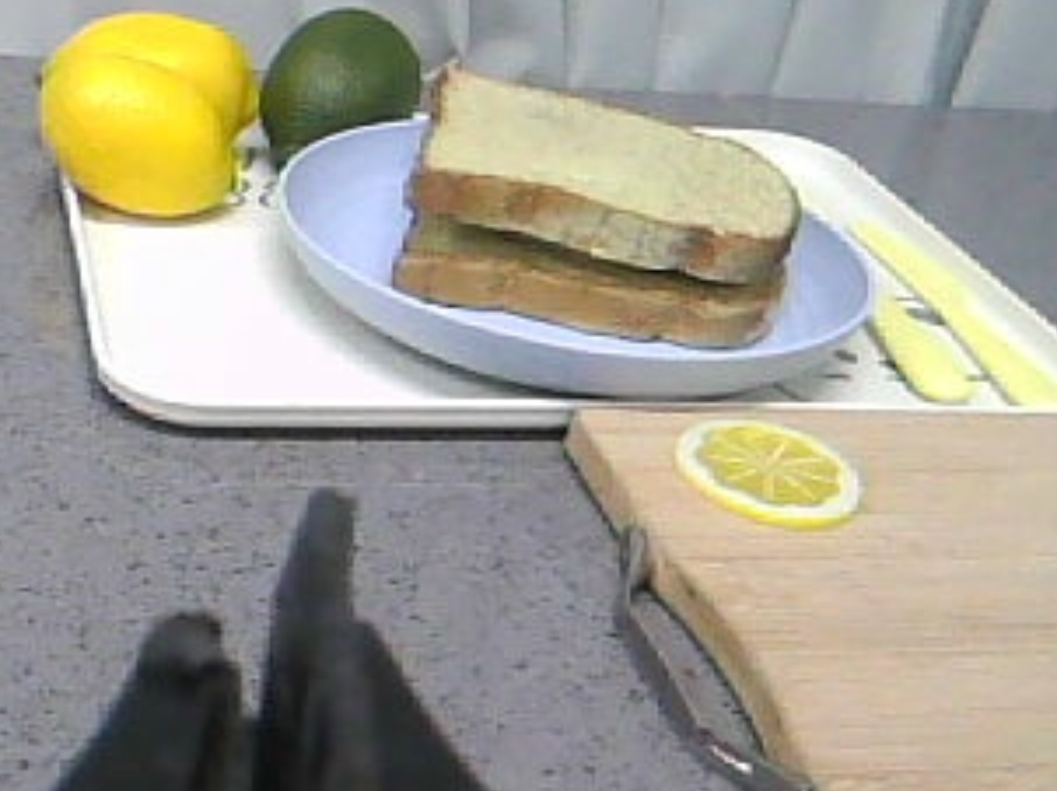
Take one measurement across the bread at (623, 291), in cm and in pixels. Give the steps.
Real size ~ 13.4 cm
Endpoints: (399, 255), (772, 315)
Size in the image = sqrt((772 - 399)**2 + (315 - 255)**2) = 378 px
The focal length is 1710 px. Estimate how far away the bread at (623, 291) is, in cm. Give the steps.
Depth = focal length * real size / size in the image = 1710 * 13.4 / 378 = 60.6 cm
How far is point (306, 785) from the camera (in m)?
0.10
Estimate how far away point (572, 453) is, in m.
0.56
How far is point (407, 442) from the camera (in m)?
0.56
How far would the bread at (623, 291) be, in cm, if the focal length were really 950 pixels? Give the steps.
Depth = focal length * real size / size in the image = 950 * 13.4 / 378 = 33.7 cm
